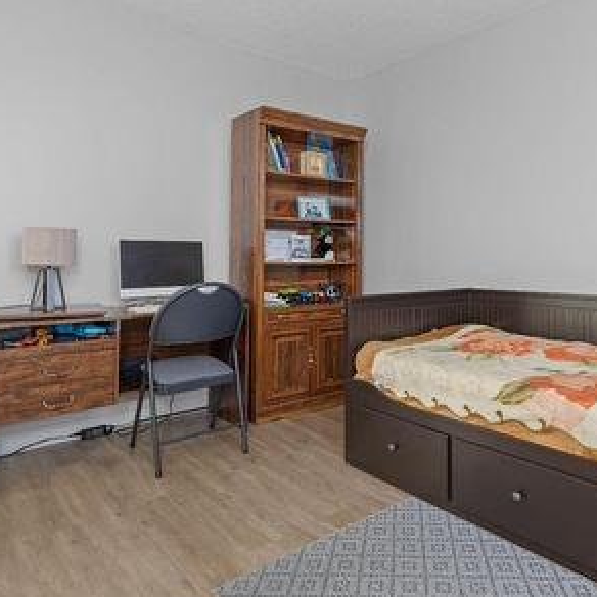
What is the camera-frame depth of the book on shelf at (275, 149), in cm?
338.1
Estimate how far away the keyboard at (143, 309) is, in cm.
273.4
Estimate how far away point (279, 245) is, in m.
3.55
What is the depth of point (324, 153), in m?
3.80
